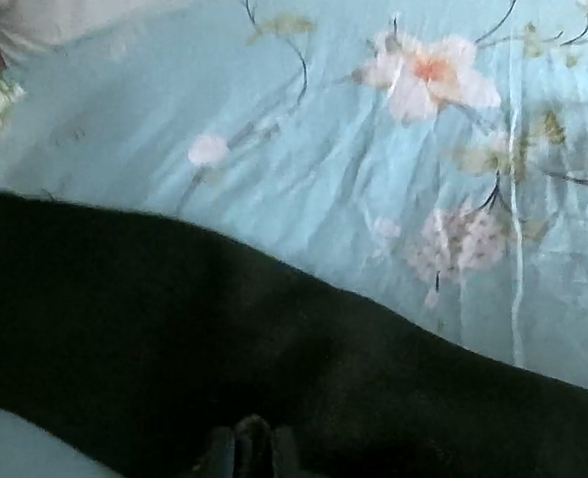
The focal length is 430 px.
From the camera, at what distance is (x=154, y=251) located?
8.71 inches

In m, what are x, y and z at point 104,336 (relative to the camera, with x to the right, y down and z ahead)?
(-0.094, 0.046, 0.195)

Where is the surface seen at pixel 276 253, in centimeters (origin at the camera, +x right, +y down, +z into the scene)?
(-0.9, 0.8, 22.3)

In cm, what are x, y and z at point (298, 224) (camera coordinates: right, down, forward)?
(0.3, -0.8, 23.5)

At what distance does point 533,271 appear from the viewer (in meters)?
0.18

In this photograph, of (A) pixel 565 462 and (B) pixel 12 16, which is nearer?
(A) pixel 565 462

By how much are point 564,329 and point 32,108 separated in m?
0.64

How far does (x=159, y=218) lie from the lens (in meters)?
0.24

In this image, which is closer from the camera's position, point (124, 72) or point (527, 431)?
point (527, 431)

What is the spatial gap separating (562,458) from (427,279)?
102 mm

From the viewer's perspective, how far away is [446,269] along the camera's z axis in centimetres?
19.2

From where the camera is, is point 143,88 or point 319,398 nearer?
point 319,398

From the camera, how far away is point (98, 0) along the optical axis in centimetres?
51.0

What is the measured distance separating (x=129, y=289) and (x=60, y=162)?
24.0cm

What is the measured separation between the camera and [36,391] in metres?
0.19

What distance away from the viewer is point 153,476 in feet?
0.48

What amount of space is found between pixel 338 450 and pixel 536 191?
173 millimetres

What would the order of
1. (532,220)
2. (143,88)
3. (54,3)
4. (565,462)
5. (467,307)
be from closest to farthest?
(565,462)
(467,307)
(532,220)
(143,88)
(54,3)

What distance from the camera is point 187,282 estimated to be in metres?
0.20

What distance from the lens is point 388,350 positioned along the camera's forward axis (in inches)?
5.96

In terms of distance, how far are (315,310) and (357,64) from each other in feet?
0.74

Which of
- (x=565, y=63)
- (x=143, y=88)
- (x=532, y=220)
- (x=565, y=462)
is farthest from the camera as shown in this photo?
(x=143, y=88)

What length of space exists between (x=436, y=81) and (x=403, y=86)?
0.03 meters
